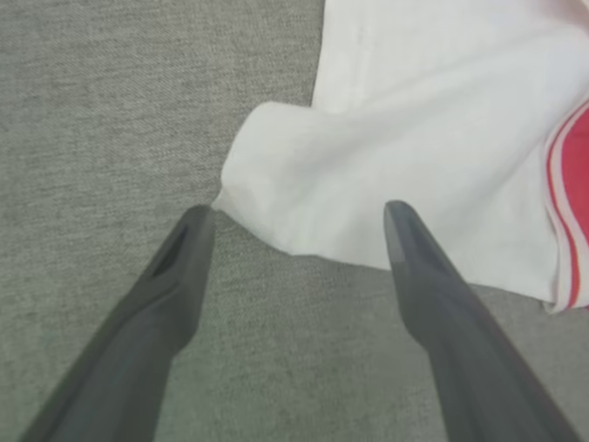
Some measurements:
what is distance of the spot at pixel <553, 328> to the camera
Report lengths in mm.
The spot at pixel <553, 328> sits about 151 millimetres away.
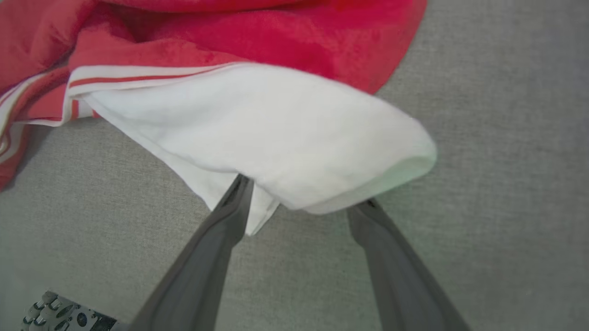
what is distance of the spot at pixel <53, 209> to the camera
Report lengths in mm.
The spot at pixel <53, 209> sits about 167 millimetres away.
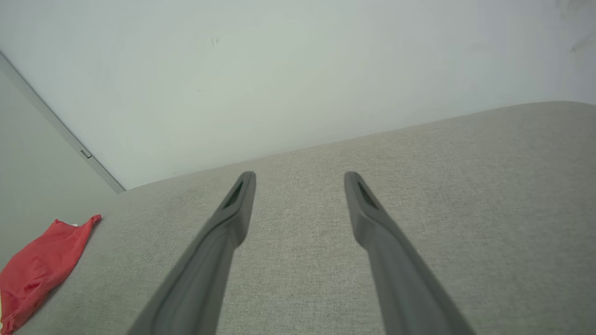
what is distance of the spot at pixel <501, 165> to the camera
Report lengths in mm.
The spot at pixel <501, 165> sits about 264 millimetres away.
